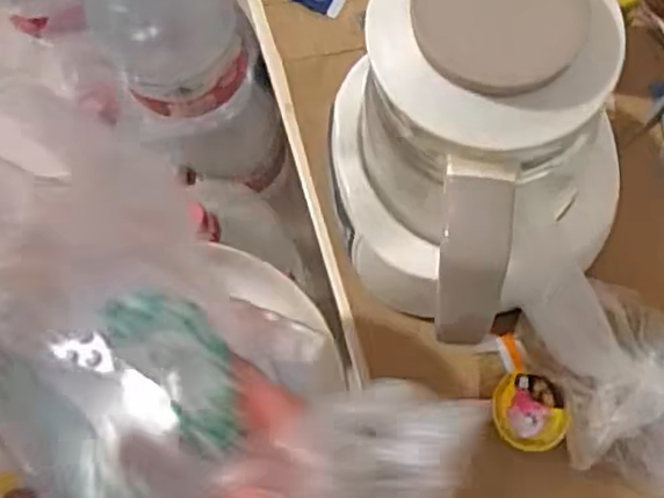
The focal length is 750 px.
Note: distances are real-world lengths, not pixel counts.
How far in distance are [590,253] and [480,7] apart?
18.3cm

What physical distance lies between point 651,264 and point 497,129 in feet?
0.819

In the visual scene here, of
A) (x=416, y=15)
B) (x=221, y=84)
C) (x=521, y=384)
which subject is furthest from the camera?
(x=221, y=84)

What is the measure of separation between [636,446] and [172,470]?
0.245 m

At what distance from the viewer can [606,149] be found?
0.413m

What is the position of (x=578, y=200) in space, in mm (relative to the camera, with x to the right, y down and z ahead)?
(142, -29, 421)

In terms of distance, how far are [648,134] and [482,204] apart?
25.8 centimetres

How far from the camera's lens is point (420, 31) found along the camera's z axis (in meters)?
0.291

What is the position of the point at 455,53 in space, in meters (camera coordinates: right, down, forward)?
(0.050, -0.079, 0.293)

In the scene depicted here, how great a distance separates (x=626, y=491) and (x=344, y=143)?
0.888 ft

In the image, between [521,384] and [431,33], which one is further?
[521,384]

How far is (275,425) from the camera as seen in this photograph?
251 millimetres

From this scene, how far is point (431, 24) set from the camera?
11.46 inches

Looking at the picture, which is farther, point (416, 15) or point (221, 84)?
point (221, 84)

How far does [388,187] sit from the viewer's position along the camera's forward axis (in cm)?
42.7

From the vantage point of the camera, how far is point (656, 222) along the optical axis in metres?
0.501

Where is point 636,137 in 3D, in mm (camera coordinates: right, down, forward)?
(218, -80, 512)

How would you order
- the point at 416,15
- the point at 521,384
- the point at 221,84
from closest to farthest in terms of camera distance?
1. the point at 416,15
2. the point at 521,384
3. the point at 221,84

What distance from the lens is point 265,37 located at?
558mm

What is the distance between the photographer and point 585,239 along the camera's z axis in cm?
41.9

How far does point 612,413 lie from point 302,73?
314mm

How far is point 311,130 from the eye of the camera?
1.773 feet
